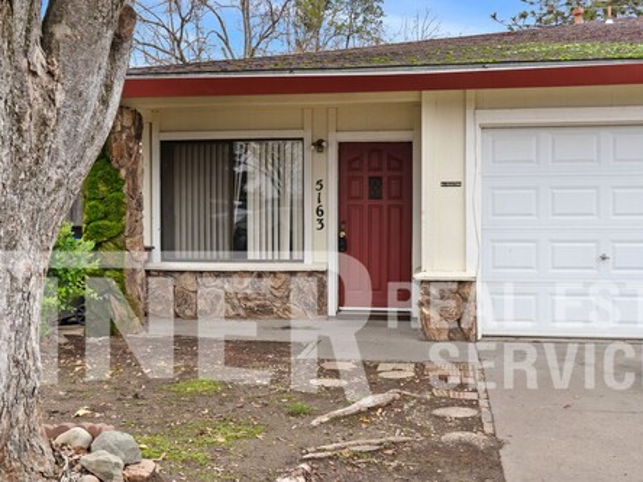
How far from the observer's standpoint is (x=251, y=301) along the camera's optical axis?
790 centimetres

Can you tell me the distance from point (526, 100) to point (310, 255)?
319cm

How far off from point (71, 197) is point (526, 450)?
284cm

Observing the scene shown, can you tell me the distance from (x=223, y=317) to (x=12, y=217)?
218 inches

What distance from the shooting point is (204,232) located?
26.8 feet

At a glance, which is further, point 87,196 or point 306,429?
point 87,196

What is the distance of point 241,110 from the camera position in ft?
25.8

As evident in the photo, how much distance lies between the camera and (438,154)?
6574 millimetres

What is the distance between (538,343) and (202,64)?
520 centimetres

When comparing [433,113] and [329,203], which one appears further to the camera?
[329,203]

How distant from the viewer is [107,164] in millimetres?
7179

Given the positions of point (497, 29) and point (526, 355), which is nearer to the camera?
point (526, 355)

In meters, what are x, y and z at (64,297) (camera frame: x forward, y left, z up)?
(6.49, 2.60, -0.57)

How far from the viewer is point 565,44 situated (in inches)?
310

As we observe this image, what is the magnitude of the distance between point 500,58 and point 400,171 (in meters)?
2.01

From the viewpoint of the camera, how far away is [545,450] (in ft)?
12.0

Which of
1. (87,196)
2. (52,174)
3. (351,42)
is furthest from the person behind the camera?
(351,42)

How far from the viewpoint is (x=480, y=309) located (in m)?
6.66

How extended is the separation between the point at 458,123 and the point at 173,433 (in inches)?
169

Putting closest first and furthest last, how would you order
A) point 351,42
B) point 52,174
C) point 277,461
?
point 52,174, point 277,461, point 351,42

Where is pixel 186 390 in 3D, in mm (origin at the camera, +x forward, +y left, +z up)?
(4846, 1025, -1131)

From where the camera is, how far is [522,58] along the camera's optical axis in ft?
20.5

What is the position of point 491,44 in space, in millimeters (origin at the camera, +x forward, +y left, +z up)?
(8409, -2330, 2696)
